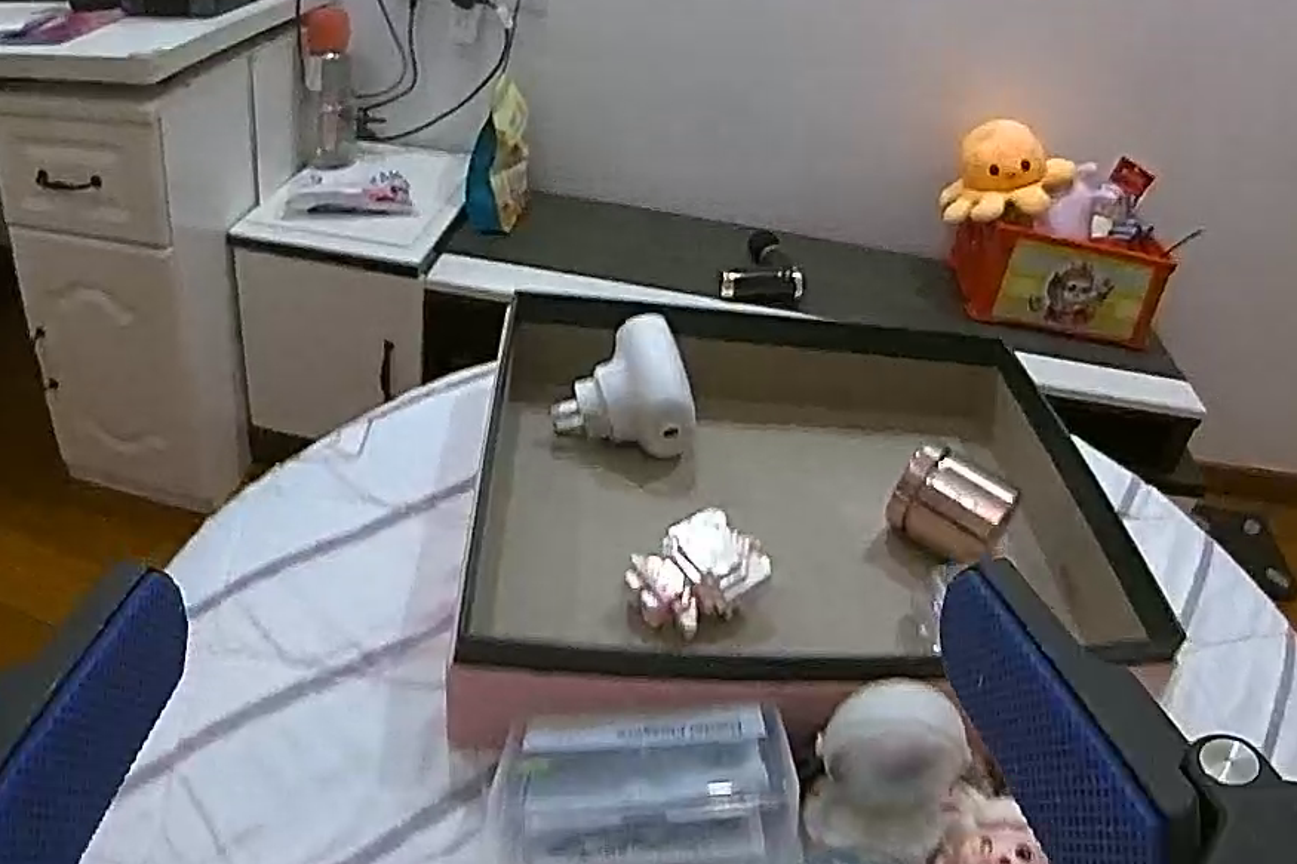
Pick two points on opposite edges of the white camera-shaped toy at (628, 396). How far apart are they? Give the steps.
Real size ≈ 6.8 cm
Endpoints: (617, 447), (648, 313)
Apparent size = sqrt((648 - 617)^2 + (447 - 313)^2) = 138 px
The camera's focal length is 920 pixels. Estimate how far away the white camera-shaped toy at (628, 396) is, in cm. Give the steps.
Depth = focal length * real size / apparent size = 920 * 6.8 / 138 = 45.3 cm
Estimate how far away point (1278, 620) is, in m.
0.347
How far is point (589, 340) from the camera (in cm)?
47.9
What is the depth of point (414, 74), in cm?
148.5
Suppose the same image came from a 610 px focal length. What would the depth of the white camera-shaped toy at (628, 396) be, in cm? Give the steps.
Depth = focal length * real size / apparent size = 610 * 6.8 / 138 = 30.1 cm
